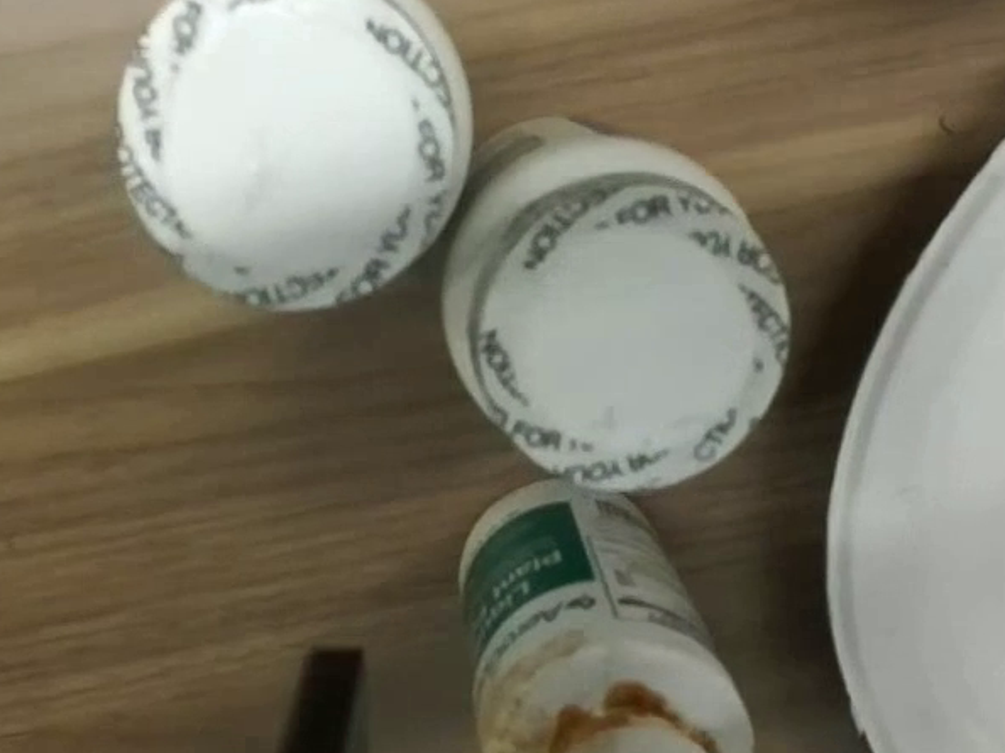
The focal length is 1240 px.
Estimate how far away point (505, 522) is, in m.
0.24
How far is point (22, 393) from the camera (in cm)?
23.7
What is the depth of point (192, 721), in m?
0.27
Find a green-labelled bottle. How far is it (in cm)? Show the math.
Position in the image: (599, 648)
Opposite edges: (476, 728), (733, 682)
Span in pixels = √((733 − 476)² + (728 − 682)²) = 261 px
Physical span ≈ 3.9 cm
Distance from the camera = focal length × physical span / span in pixels = 1240 × 3.9 / 261 = 18.5 cm
